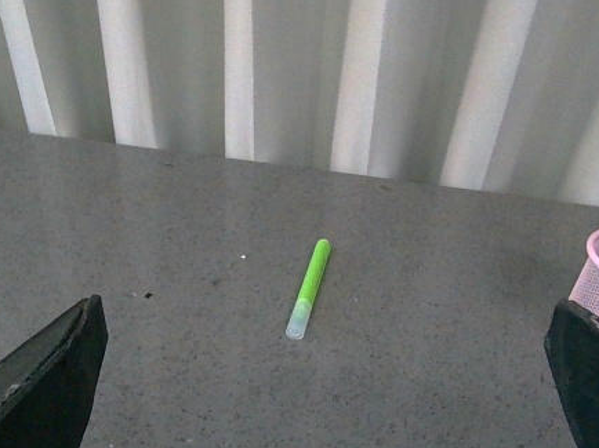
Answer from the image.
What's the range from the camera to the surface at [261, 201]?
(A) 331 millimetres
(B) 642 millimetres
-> (B) 642 millimetres
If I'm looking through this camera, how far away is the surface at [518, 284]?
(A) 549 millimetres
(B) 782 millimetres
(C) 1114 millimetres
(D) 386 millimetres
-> (A) 549 millimetres
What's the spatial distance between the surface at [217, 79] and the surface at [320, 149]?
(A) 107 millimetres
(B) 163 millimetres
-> (B) 163 millimetres
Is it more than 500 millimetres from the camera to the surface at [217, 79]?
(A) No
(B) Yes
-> (B) Yes
